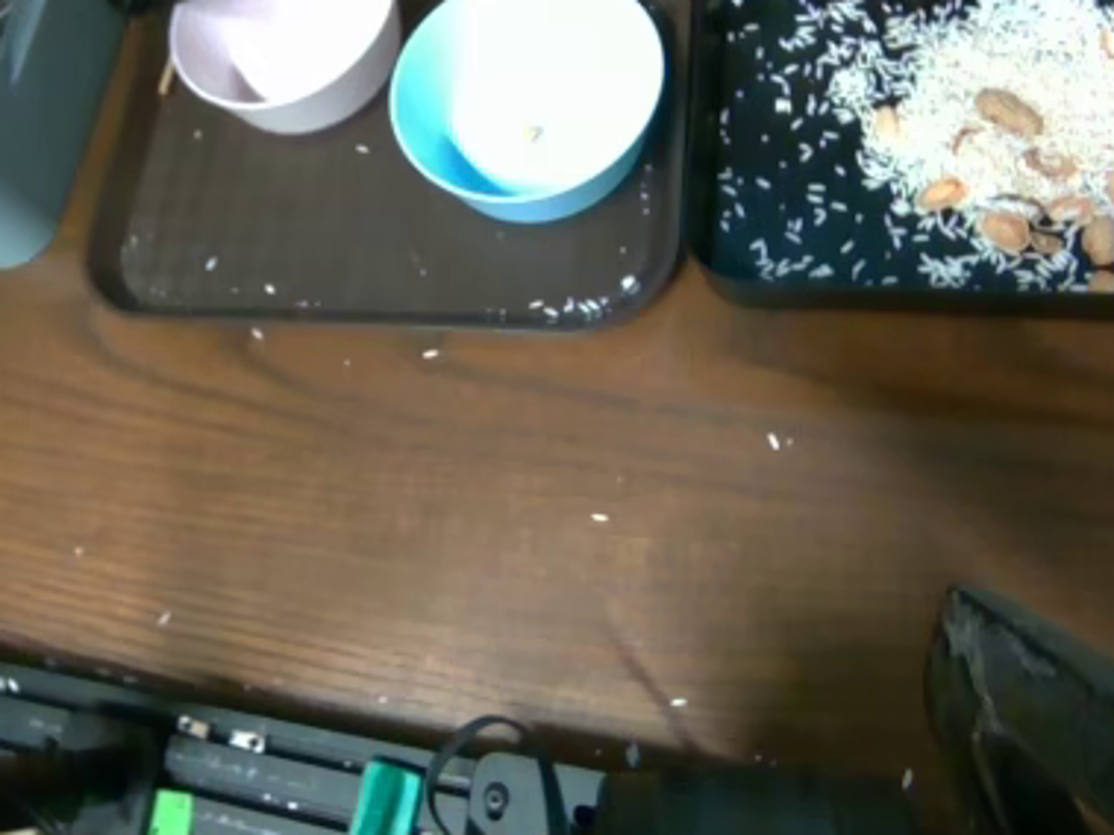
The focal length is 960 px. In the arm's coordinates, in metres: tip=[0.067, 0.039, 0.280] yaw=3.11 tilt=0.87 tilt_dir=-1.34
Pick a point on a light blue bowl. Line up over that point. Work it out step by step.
Light blue bowl: pixel (533, 69)
Where the gripper would land: (673, 704)
Offset right in the picture: about -0.041 m
Offset up in the picture: about 0.278 m
Picture right, in the arm's axes = (cos(yaw), sin(yaw)) = (cos(3.11), sin(3.11)) = (-1.000, 0.032)
Picture up, in the arm's axes = (-sin(yaw), cos(yaw)) = (-0.032, -1.000)
Move = offset right * picture right + offset up * picture up = -0.041 * (-1.000, 0.032) + 0.278 * (-0.032, -1.000) = (0.032, -0.279) m
New position = tip + move = (0.067, 0.039) + (0.032, -0.279) = (0.099, -0.240) m
Distance to move = sqrt(0.032^2 + (-0.279)^2) = 0.281 m
Lined up before the move (within 0.02 m)? 0.281 >= 0.02, so no
